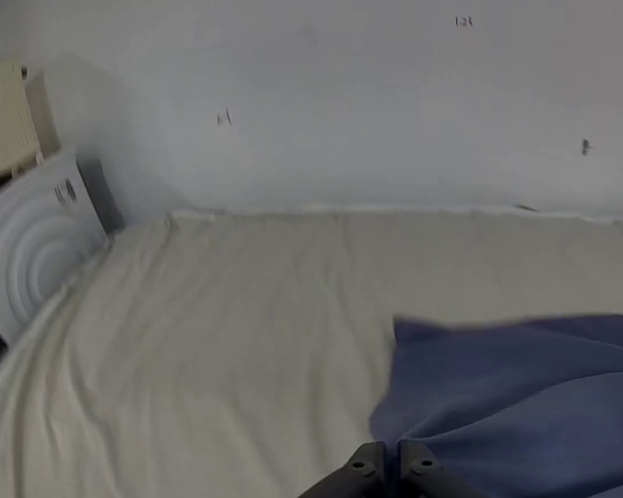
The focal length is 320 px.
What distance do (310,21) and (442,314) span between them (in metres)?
0.750

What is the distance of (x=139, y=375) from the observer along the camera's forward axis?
39.0 centimetres

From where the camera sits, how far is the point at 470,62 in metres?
0.637

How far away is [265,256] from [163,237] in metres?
0.294

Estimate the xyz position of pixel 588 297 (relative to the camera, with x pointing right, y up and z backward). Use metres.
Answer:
(0.446, -0.064, -0.388)

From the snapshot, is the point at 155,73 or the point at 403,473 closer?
the point at 403,473

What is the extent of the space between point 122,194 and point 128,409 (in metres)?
1.082

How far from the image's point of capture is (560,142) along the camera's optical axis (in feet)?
2.124

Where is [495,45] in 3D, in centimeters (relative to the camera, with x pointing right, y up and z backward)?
(39.3, 51.1, -59.3)

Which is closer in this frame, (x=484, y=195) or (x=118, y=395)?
(x=118, y=395)

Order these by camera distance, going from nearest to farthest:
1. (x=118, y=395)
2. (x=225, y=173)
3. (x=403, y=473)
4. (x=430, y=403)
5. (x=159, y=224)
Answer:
(x=403, y=473) → (x=430, y=403) → (x=118, y=395) → (x=159, y=224) → (x=225, y=173)

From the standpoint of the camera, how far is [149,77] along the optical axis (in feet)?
2.930

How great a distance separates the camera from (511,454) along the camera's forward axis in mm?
224

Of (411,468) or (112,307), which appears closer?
(411,468)

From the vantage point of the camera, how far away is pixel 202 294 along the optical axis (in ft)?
1.704

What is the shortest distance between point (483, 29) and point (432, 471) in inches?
33.76

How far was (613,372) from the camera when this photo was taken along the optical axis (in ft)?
0.843

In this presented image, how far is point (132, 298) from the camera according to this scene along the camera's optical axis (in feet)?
1.771

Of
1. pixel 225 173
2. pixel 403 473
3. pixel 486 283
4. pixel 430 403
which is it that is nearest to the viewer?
pixel 403 473

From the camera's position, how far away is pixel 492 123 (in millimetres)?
696

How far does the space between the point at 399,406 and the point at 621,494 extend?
271 mm

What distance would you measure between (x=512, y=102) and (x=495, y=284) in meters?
0.513

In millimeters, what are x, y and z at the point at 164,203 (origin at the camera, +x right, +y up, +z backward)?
(-553, 183, -1147)
